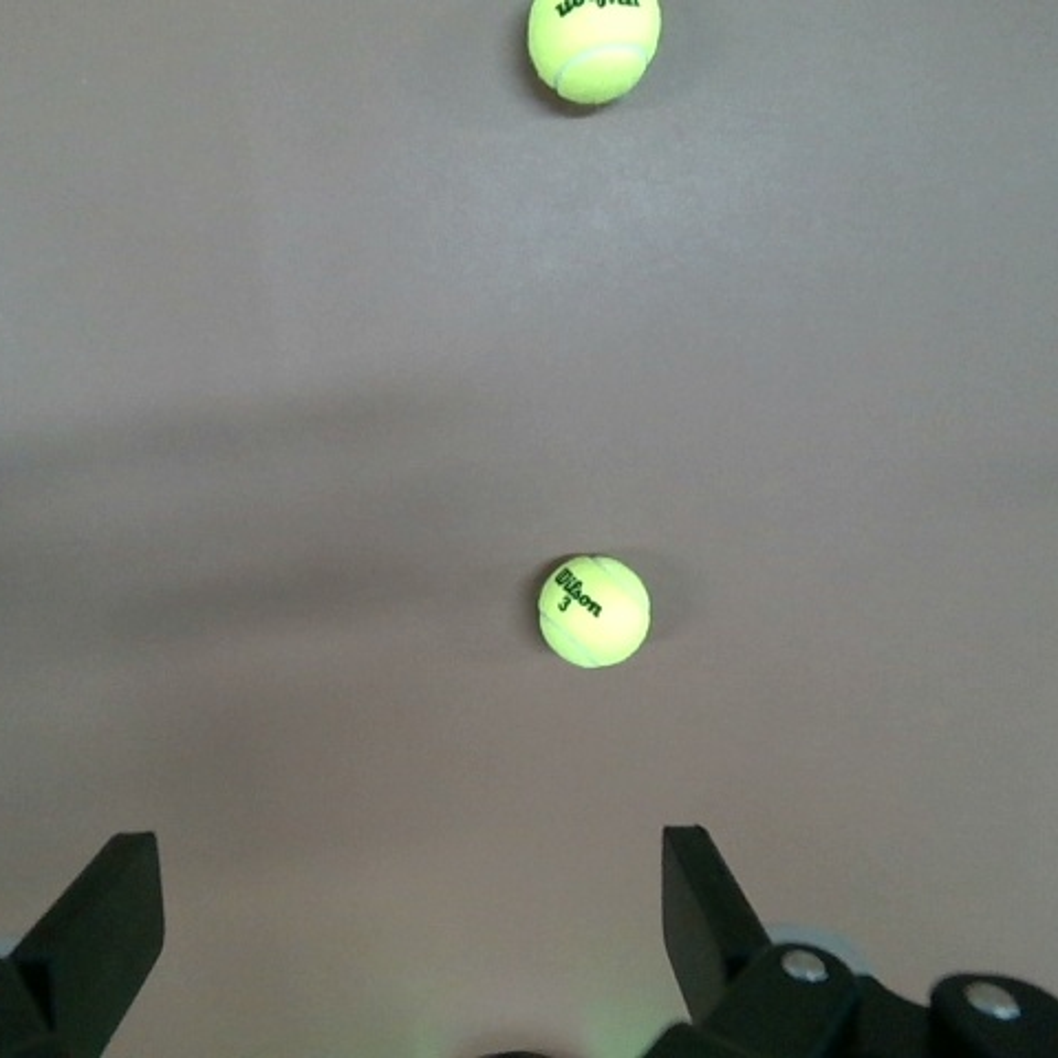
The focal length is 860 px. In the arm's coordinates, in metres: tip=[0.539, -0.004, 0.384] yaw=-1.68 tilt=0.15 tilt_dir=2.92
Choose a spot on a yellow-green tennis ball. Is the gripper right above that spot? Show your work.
Yellow-green tennis ball: at (591, 49)
Spot straight below the gripper: (454, 468)
Gap right in the picture ≈ 0.073 m
Gap up in the picture ≈ 0.224 m
Picture right, in the arm's axes = (cos(yaw), sin(yaw)) = (cos(-1.68), sin(-1.68)) = (-0.109, -0.994)
Picture up, in the arm's axes = (-sin(yaw), cos(yaw)) = (0.994, -0.109)
Move = gap right × picture right + gap up × picture up = 0.073 × (-0.109, -0.994) + 0.224 × (0.994, -0.109) = (0.215, -0.097) m
New position = tip + move = (0.539, -0.004) + (0.215, -0.097) = (0.754, -0.101) m
Length of the move = √(0.215² + (-0.097)²) = 0.236 m
Lined up (within 0.02 m)? 0.236 ≥ 0.02, so no
